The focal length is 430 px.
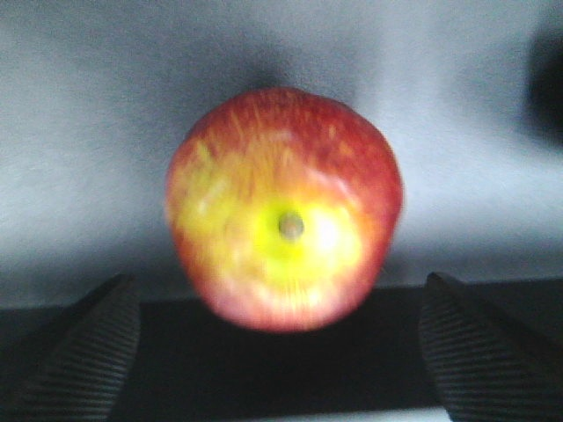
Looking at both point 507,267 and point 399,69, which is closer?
point 399,69

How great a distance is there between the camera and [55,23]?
166mm

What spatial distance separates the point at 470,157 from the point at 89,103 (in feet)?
0.521

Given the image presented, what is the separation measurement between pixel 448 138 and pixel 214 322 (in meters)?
0.128

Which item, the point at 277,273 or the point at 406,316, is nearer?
the point at 277,273

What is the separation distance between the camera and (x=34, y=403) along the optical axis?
0.231 ft

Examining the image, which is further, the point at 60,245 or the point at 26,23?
the point at 60,245

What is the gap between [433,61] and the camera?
0.172m

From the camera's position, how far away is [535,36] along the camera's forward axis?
16.8 centimetres

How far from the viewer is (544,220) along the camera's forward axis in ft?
0.650

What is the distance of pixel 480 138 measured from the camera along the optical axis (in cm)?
18.3

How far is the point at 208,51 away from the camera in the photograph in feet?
0.557

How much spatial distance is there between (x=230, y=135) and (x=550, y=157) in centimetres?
14.7

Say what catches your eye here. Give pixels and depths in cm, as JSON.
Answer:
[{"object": "red apple", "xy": [286, 212], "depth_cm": 10.7}]

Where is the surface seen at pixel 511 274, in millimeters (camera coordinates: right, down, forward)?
(108, 35, 209)

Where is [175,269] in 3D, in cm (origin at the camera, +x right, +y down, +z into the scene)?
(-5.0, 3.3, 20.7)

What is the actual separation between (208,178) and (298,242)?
28mm

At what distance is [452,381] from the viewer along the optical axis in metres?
0.104
